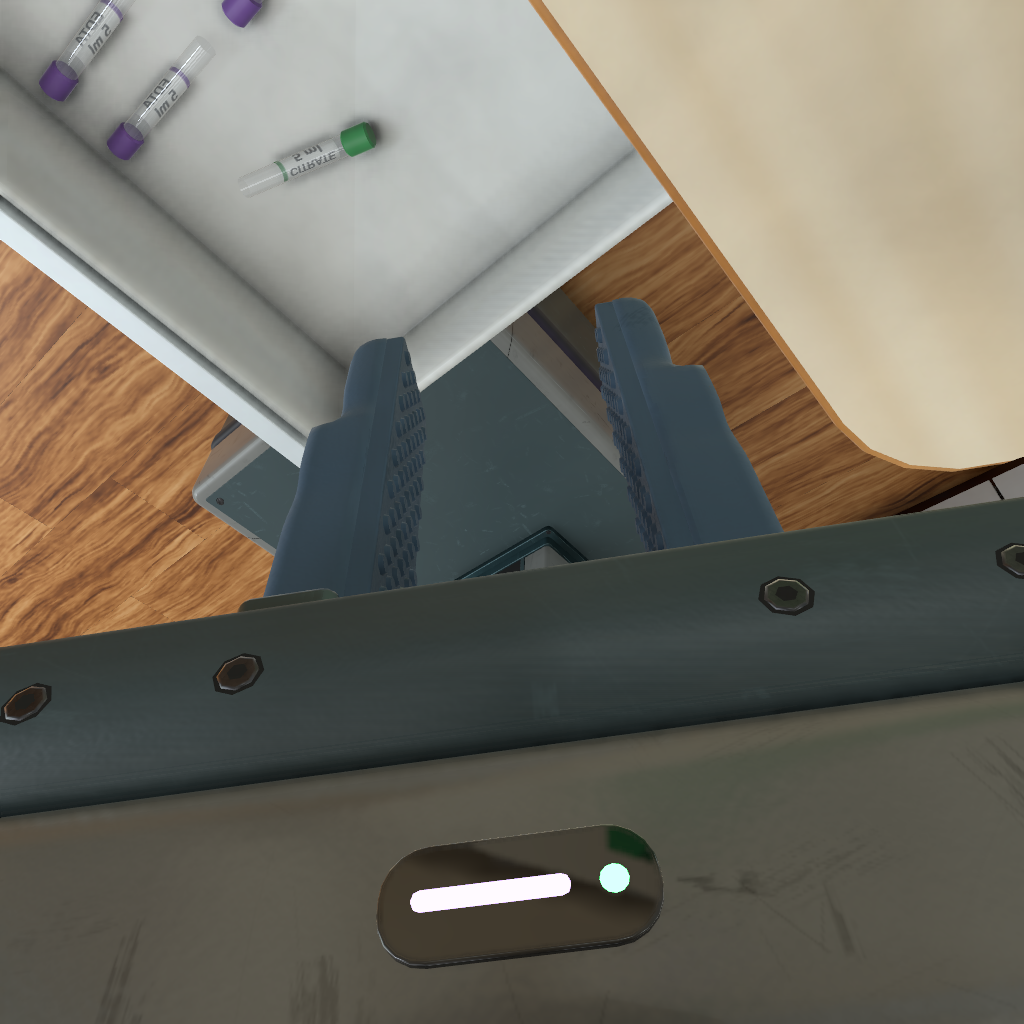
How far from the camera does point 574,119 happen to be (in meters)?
0.498

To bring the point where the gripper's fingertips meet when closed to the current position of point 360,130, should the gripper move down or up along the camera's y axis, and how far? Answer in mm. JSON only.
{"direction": "up", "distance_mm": 205}

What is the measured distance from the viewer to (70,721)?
0.073 m

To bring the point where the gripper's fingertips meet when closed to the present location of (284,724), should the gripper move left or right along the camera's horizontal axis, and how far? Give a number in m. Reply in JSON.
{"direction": "left", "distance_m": 0.018}

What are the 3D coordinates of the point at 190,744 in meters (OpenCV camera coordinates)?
(-0.028, 0.020, 0.069)

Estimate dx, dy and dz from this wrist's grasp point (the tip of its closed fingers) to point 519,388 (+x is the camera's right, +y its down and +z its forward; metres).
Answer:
(0.009, -0.098, 0.671)

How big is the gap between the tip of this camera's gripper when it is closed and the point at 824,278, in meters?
0.110

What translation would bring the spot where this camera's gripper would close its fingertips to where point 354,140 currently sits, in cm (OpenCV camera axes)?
(-9.6, -20.0, 33.5)

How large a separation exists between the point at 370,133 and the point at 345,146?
1.8 centimetres

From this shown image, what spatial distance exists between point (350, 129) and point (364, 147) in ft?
0.043

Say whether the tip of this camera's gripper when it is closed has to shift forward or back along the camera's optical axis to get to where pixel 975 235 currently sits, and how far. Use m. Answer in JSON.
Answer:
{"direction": "forward", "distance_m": 0.050}

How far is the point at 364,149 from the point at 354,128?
0.013 metres

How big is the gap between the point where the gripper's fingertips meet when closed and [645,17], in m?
0.089

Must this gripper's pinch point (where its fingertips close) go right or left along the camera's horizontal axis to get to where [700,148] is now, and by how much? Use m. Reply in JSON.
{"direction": "right", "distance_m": 0.048}

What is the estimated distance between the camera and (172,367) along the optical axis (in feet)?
1.690

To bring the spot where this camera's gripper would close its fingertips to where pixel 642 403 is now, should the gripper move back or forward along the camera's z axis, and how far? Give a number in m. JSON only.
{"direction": "back", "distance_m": 0.038}

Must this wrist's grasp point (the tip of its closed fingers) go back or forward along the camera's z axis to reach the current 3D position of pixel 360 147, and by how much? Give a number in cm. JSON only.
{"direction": "forward", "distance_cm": 33.8}

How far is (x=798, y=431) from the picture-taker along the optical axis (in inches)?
46.29

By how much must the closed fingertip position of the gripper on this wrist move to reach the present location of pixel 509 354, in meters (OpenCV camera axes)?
(-0.001, -0.128, 0.645)

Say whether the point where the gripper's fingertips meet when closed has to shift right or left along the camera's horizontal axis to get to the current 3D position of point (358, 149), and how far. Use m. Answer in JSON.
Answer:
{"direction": "left", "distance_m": 0.094}
